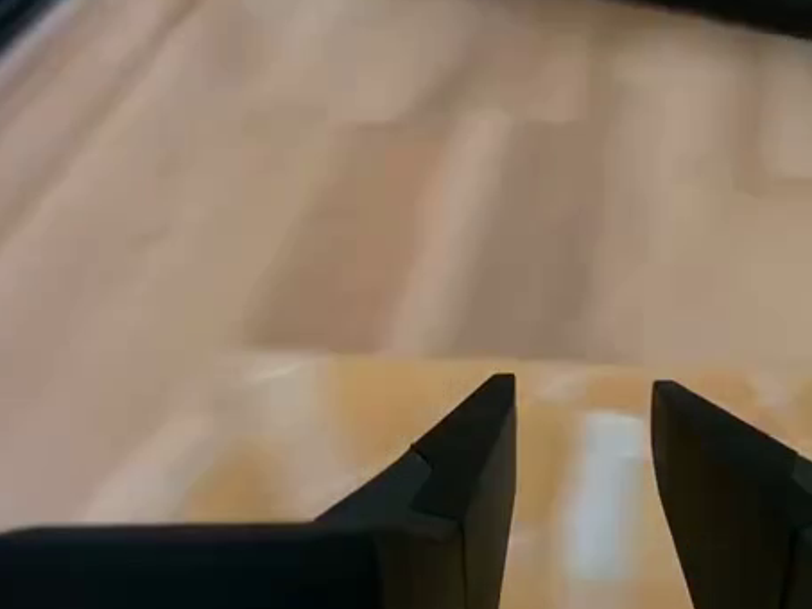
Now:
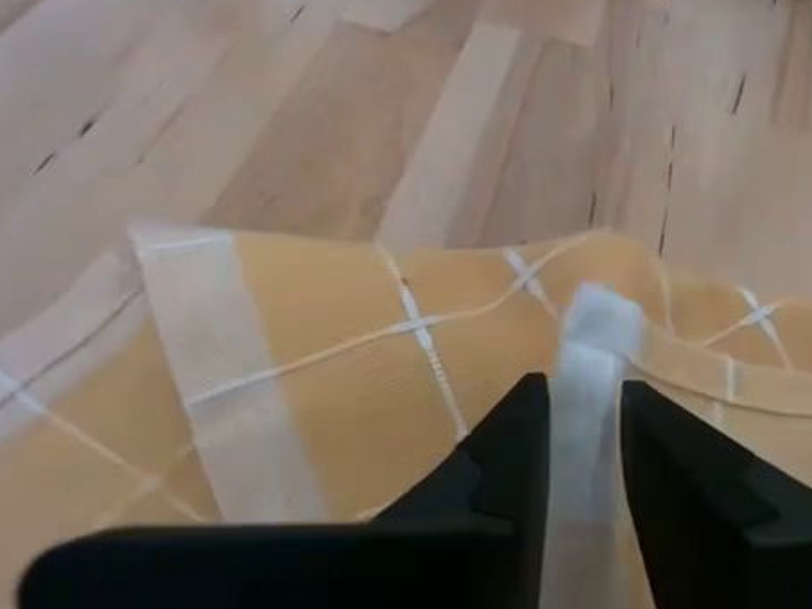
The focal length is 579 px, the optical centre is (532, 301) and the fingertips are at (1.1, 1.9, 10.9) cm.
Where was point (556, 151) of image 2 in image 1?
[539, 227]
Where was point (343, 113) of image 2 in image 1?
[358, 204]
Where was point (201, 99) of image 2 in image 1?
[243, 202]
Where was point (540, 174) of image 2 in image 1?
[528, 249]
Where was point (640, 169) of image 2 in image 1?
[615, 239]
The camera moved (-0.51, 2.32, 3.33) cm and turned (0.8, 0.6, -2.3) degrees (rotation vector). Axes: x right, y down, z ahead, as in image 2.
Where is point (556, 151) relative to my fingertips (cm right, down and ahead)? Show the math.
Match in image 1: (539, 227)
Lens distortion: small
Corrected for the turn = (539, 227) rotated by (-0.8, -0.6, 2.3) degrees = (536, 235)
Shift in y = 235 - 151 = 84 px
Pixels from centre = 235 - 301 = -66 px
Depth = (focal length · move down - pixels from centre · move ahead) / shift = (579 · 2.32 - (-66) · 3.33) / 84 = (1343.28 - (-219.78)) / 84 = 1563.06 / 84 = 18.6 cm
Right of the camera = (x - centre x) · depth / focal length = (556 - 532) · 18.6 / 579 = 0.8 cm
Down from the camera = (y - centre y) · depth / focal length = (151 - 301) · 18.6 / 579 = -4.8 cm
From the fingertips = (right, down, depth) - fingertips = (0.8, -4.8, 18.6) - (1.1, 1.9, 10.9) = (-0.3, -6.7, 7.7) cm
Between the fingers? no
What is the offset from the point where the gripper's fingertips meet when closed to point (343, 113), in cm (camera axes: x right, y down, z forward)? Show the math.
Match in image 1: (358, 204)
Lens distortion: small
Corrected for the turn = (358, 204) rotated by (-0.8, -0.6, 2.3) degrees = (356, 205)
Shift in y = 205 - 113 = 92 px
Pixels from centre = 205 - 301 = -96 px
Depth = (focal length · move down - pixels from centre · move ahead) / shift = (579 · 2.32 - (-96) · 3.33) / 92 = (1343.28 - (-319.68)) / 92 = 1662.96 / 92 = 18.1 cm
Right of the camera = (x - centre x) · depth / focal length = (343 - 532) · 18.1 / 579 = -5.9 cm
Down from the camera = (y - centre y) · depth / focal length = (113 - 301) · 18.1 / 579 = -5.9 cm
From the fingertips = (right, down, depth) - fingertips = (-5.9, -5.9, 18.1) - (1.1, 1.9, 10.9) = (-7.0, -7.8, 7.2) cm
Between the fingers? no
